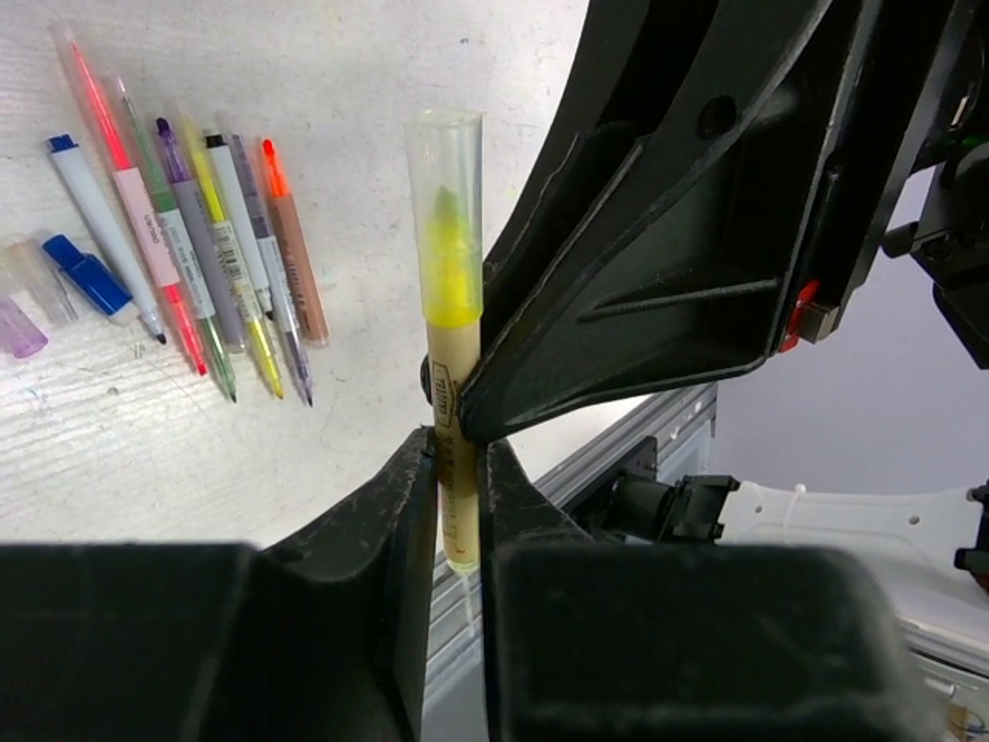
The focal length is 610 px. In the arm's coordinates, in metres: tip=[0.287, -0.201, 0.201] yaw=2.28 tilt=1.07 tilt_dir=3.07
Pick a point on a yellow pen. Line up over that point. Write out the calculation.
Yellow pen: pixel (227, 248)
Going straight down, the gripper lands at: (134, 360)
Error right in the image ≈ 0.042 m
Error up in the image ≈ 0.047 m
Image right, in the arm's axes = (cos(yaw), sin(yaw)) = (cos(2.28), sin(2.28)) = (-0.651, 0.759)
Image up, in the arm's axes = (-sin(yaw), cos(yaw)) = (-0.759, -0.651)
Move = error right * image right + error up * image up = 0.042 * (-0.651, 0.759) + 0.047 * (-0.759, -0.651) = (-0.063, 0.001) m
New position = tip + move = (0.287, -0.201) + (-0.063, 0.001) = (0.224, -0.200) m
Distance to move = sqrt((-0.063)^2 + 0.001^2) = 0.063 m
Already lined up (within 0.02 m)? 0.063 >= 0.02, so no
